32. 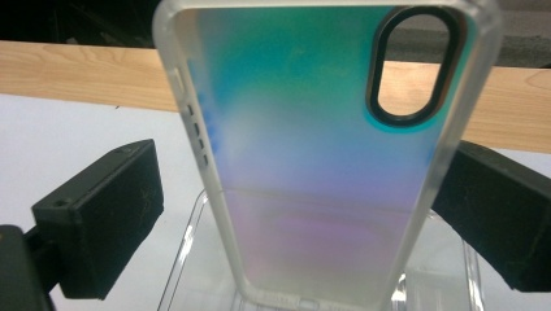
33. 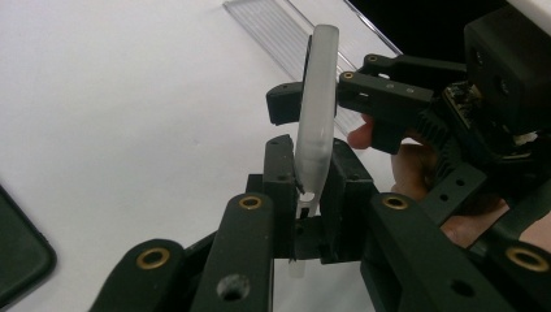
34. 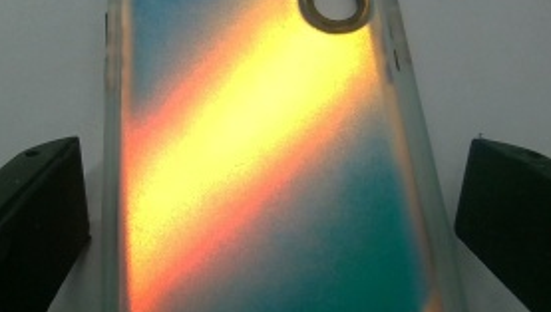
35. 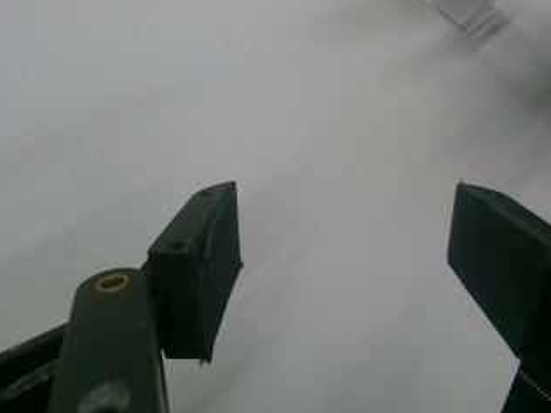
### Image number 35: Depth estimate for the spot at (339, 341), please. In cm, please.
Approx. 16.5 centimetres

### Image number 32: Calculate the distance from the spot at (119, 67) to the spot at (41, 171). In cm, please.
Approx. 14.7 centimetres

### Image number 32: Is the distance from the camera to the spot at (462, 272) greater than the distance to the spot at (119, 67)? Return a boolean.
False

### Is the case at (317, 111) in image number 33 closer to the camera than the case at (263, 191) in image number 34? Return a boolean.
True

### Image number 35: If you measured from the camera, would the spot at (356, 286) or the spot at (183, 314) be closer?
The spot at (183, 314)

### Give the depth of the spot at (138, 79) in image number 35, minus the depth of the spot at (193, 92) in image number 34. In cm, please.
9.2 centimetres

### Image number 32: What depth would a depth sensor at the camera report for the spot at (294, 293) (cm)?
Approx. 14.1 centimetres

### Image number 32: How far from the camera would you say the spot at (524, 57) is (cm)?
Approx. 112.3 centimetres

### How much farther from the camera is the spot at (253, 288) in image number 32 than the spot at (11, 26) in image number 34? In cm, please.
4.1 centimetres

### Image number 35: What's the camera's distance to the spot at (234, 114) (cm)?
Approx. 20.8 centimetres

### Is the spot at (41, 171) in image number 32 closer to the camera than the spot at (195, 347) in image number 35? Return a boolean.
False

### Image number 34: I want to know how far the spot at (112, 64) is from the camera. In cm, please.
Approx. 10.9 centimetres

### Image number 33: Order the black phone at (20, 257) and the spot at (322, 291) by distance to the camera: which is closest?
The black phone at (20, 257)

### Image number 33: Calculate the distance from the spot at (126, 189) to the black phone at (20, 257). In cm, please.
Approx. 7.3 centimetres

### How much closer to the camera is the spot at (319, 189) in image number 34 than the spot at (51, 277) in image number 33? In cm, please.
7.6 centimetres

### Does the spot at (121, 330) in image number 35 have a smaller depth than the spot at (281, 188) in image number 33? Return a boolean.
True

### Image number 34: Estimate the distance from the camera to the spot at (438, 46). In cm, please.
Approx. 12.3 centimetres

